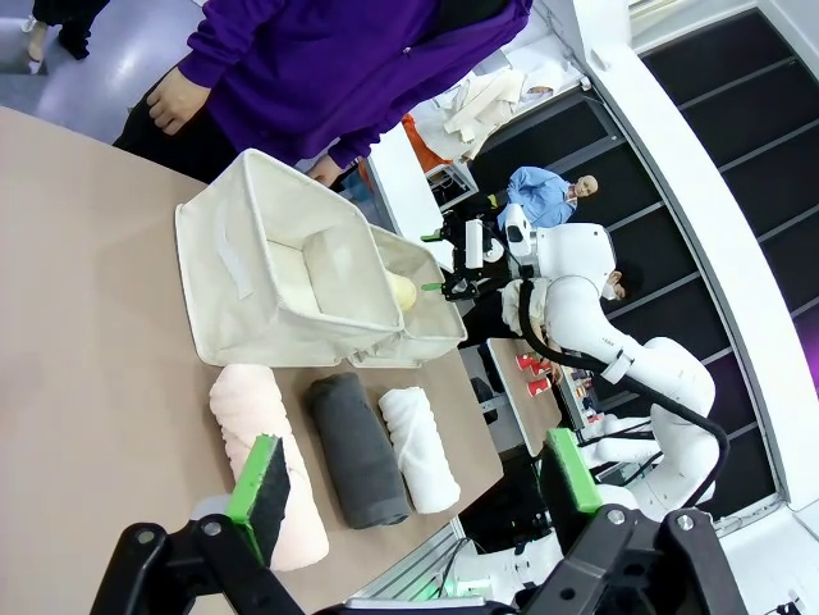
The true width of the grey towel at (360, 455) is 0.08 m.
